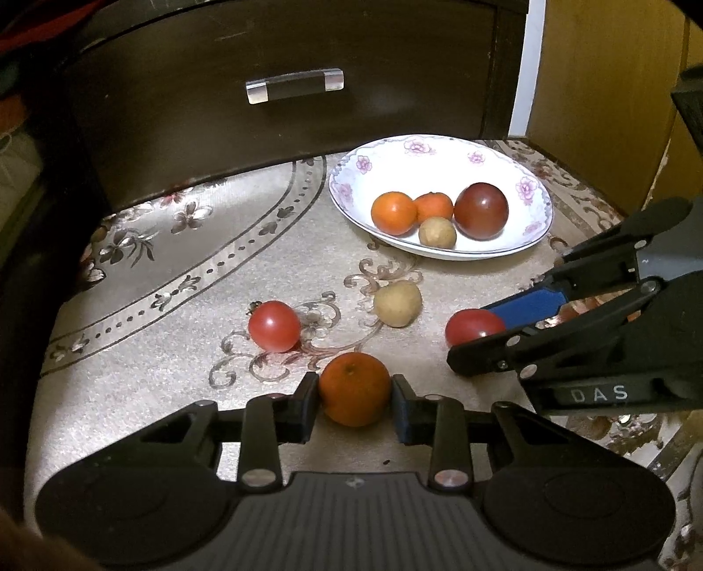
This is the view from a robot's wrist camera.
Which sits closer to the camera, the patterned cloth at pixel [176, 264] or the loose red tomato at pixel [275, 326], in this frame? That's the loose red tomato.
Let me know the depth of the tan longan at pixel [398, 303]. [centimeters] I'd say 17.9 cm.
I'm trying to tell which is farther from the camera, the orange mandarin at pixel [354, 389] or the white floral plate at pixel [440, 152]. Farther: the white floral plate
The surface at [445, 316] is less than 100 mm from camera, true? No.
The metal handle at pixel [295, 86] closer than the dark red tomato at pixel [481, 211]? No.
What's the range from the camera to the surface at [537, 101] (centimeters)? Estimated at 68.8 cm.
